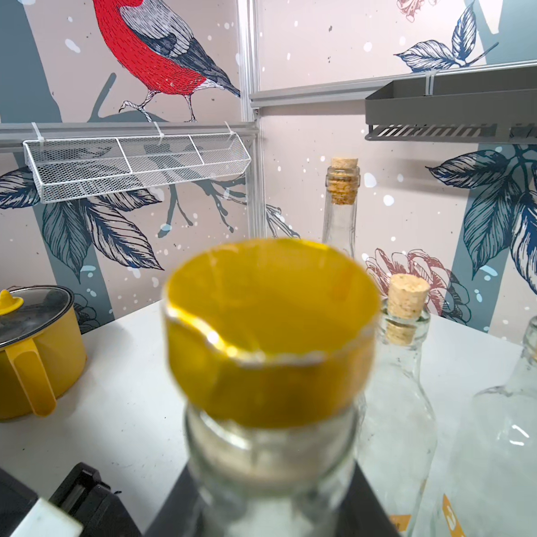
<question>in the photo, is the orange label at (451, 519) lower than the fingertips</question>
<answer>Yes.</answer>
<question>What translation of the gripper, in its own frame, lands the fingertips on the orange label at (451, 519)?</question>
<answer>Right: 13.2 cm / down: 16.9 cm / forward: 6.0 cm.</answer>
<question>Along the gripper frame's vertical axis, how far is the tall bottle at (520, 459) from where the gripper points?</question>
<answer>Down: 8.6 cm.</answer>
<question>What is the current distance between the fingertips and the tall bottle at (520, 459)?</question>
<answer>About 17.6 cm.</answer>
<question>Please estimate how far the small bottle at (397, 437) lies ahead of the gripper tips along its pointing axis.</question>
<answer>About 6.4 cm.</answer>
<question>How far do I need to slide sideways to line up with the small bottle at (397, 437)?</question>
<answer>Right: 7.9 cm.</answer>
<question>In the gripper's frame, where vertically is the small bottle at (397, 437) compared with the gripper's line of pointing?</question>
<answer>Down: 8.9 cm.</answer>
